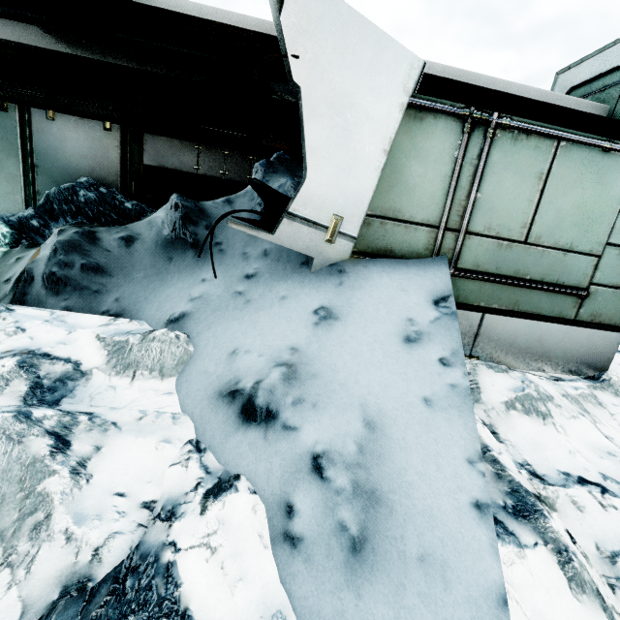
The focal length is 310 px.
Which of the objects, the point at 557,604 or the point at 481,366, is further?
the point at 481,366

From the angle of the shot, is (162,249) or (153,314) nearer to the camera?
(153,314)

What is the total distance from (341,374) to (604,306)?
3.43 meters

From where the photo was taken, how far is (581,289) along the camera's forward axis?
134 inches

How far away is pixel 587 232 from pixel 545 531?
300 centimetres

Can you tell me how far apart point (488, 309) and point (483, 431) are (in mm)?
1433

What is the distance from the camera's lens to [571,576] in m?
1.54

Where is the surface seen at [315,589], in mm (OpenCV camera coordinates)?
(22, 1155, 1281)

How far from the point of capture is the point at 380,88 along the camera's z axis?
8.67 feet

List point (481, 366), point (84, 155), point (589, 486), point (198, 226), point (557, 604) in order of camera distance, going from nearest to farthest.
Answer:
1. point (557, 604)
2. point (589, 486)
3. point (481, 366)
4. point (198, 226)
5. point (84, 155)

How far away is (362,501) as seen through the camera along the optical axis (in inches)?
57.9

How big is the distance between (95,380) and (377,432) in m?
2.05

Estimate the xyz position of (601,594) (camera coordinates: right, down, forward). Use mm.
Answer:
(1425, 1392, 1518)

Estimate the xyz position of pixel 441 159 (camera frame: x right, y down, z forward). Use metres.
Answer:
(1.23, -1.42, 2.91)

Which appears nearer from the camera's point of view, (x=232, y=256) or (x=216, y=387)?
(x=216, y=387)

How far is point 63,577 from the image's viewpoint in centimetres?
124

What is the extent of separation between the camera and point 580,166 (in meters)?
3.04

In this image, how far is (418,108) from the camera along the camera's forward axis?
278 cm

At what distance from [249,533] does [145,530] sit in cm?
49

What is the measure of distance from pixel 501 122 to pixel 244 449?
350cm

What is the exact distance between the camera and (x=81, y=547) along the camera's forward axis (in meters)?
1.32

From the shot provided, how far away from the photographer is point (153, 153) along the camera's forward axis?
6117 millimetres

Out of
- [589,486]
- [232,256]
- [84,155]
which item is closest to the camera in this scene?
[589,486]
